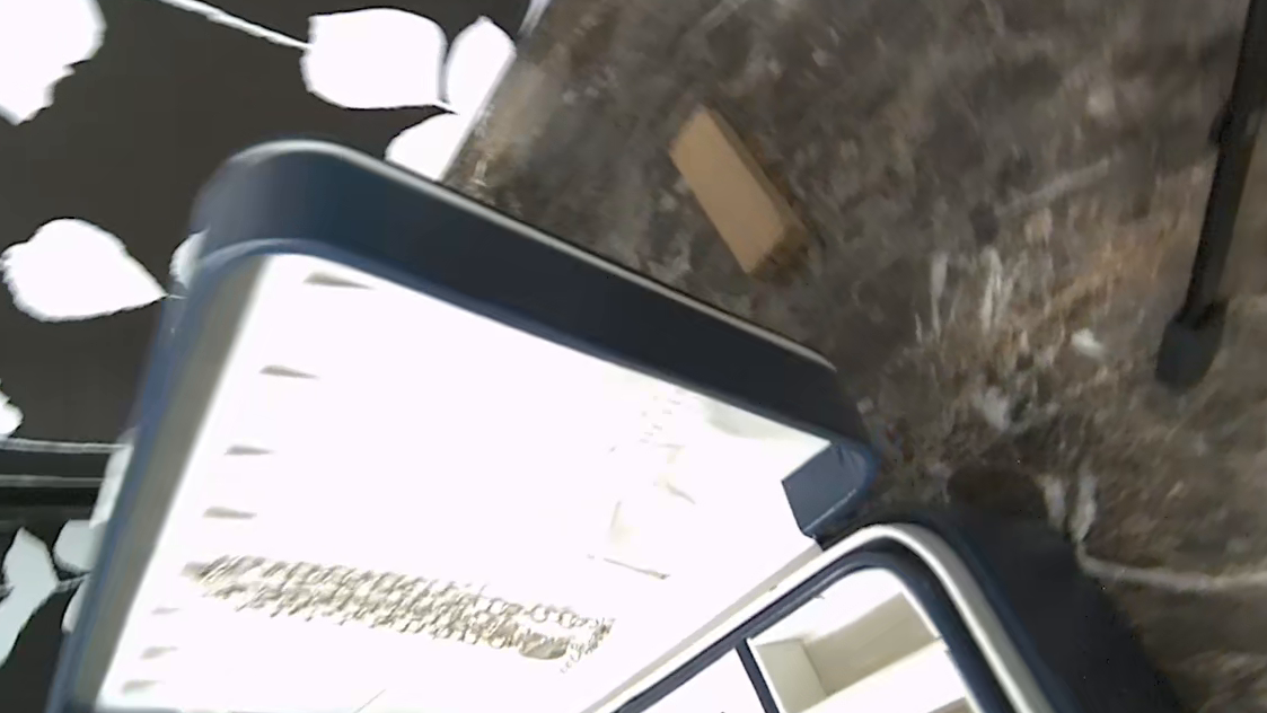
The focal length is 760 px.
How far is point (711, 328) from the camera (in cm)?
17.6
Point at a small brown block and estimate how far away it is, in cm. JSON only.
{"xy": [740, 204], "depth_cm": 30.2}
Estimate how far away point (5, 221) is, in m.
0.490
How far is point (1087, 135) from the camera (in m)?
0.220
